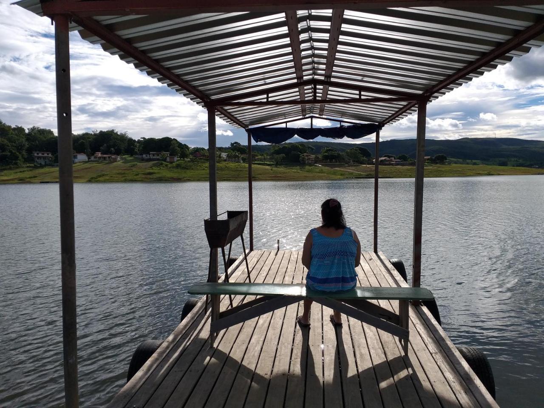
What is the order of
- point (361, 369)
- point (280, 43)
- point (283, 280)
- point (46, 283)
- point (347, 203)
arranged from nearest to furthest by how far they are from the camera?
1. point (361, 369)
2. point (280, 43)
3. point (283, 280)
4. point (46, 283)
5. point (347, 203)

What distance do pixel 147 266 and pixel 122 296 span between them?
2.54 metres

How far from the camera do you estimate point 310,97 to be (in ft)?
25.4

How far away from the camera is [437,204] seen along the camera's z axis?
26.7 metres

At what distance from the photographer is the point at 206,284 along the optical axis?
13.4ft

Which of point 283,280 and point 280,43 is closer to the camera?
point 280,43

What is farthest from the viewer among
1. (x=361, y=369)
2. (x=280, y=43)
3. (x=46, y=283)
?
(x=46, y=283)

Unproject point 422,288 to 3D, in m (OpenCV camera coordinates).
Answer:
(1.53, 0.86, 4.12)

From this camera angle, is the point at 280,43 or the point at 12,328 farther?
the point at 12,328

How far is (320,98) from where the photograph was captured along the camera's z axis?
8008 mm

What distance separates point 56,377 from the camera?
567 cm

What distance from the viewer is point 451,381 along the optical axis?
337cm

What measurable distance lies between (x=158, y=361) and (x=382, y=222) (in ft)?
56.6

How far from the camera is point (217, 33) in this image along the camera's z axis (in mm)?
3957

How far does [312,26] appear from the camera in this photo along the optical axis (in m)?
4.14

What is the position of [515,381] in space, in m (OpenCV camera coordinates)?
(3.28, 2.40, 5.48)

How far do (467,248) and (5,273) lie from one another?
13.7 m

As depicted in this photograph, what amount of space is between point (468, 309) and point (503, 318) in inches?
24.3

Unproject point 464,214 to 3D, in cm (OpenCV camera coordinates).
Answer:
(1028, 58, 2172)

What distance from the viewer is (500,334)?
272 inches

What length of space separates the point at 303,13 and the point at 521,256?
11.7 metres

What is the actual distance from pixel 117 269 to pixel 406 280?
753 centimetres
